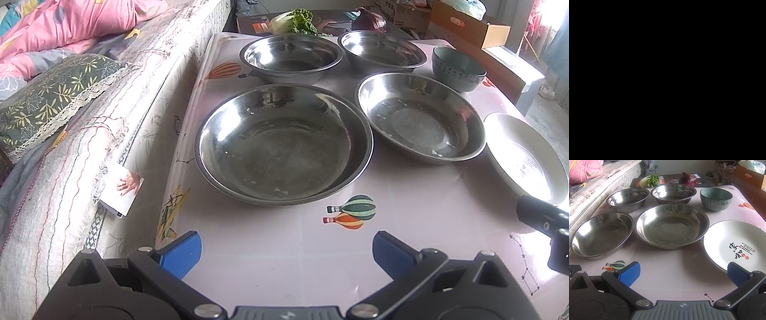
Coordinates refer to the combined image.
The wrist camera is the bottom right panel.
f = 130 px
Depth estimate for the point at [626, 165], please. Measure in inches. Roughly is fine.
About 41 in from the camera.
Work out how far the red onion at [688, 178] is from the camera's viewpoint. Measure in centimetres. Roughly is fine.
The camera is 69 cm from the red onion at [688, 178].
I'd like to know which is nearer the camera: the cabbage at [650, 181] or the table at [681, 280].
The table sits closer.
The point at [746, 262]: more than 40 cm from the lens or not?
no
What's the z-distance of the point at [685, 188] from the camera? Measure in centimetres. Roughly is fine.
I'd say 52 cm.
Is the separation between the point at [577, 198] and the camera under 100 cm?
yes
